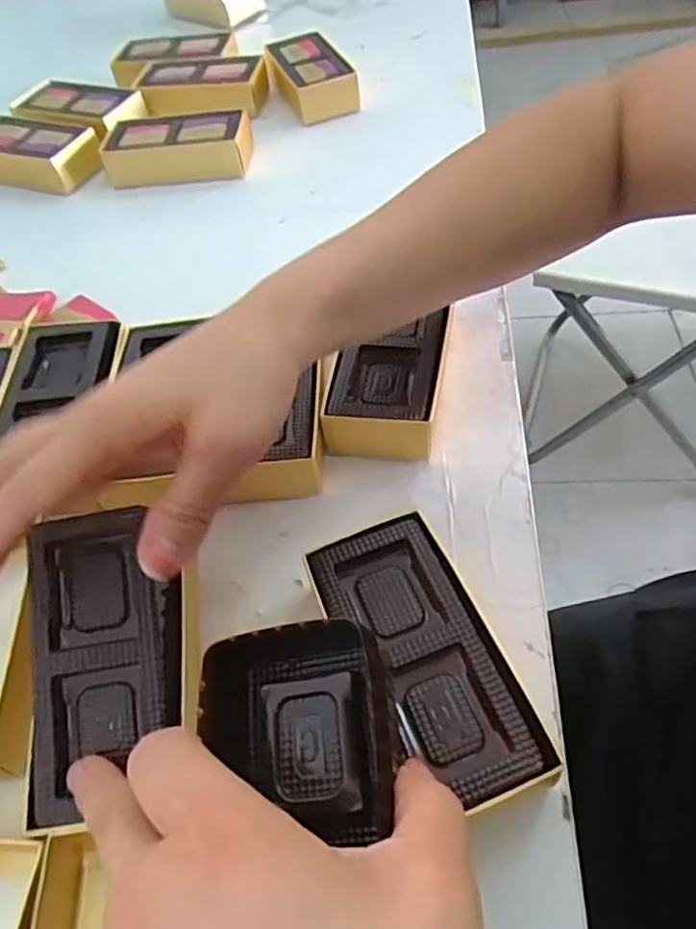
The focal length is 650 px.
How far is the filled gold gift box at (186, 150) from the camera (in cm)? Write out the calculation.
Endpoints: (100, 157), (253, 143)
Actual span ≈ 12.7 cm
Apparent span = √((253 − 100)² + (157 − 143)²) = 154 px
Distance = focal length × actual span / apparent span = 650 × 12.7 / 154 = 53.6 cm
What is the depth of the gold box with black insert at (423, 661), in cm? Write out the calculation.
Endpoints: (354, 533), (508, 796)
Actual span ≈ 12.1 cm
Apparent span = √((508 − 354)² + (796 − 533)²) = 305 px
Distance = focal length × actual span / apparent span = 650 × 12.1 / 305 = 25.8 cm
